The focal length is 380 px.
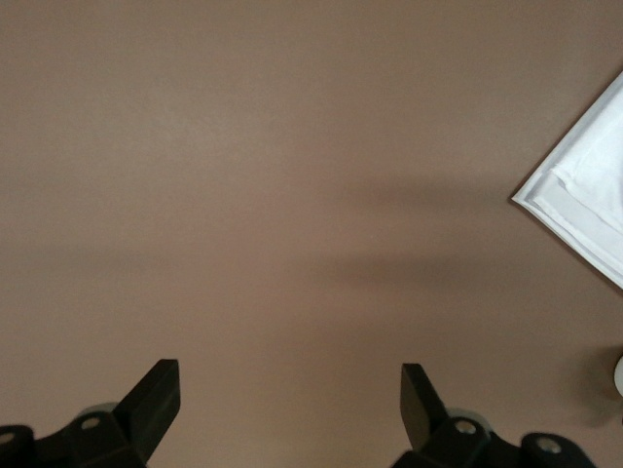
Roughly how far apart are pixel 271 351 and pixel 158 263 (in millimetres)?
191

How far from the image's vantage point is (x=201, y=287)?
50.0 cm

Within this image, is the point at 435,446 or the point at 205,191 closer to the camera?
the point at 435,446

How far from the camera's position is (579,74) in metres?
0.453

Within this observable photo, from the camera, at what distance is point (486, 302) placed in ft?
1.633

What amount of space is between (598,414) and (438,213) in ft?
1.197

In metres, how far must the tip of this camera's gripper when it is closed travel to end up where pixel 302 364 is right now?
0.367

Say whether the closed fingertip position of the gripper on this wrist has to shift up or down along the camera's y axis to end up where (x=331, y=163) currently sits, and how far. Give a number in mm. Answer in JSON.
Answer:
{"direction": "up", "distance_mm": 156}

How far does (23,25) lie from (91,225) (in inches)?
9.74

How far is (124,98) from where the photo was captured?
0.464m

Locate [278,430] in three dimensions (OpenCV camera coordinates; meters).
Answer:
(-0.050, 0.270, 0.528)

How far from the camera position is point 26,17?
1.471 feet

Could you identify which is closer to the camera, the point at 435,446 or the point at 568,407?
the point at 435,446

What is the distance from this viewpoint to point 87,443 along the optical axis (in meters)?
0.097

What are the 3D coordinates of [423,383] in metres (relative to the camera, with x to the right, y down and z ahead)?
(0.038, 0.051, 0.131)

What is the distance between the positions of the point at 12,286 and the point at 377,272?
0.487 m

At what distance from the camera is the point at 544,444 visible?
0.095 meters

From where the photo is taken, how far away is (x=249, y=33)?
451 mm

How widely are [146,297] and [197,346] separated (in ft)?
0.309

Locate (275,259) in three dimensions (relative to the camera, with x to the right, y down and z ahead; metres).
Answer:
(-0.050, 0.028, 0.492)

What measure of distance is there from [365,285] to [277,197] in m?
0.161

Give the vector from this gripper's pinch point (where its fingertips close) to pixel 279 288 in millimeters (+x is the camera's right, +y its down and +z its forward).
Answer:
(-35, 3, 334)

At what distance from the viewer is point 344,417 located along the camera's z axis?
52.5 centimetres

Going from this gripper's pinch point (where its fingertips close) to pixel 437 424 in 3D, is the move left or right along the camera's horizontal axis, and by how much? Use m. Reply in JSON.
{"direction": "right", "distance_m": 0.047}
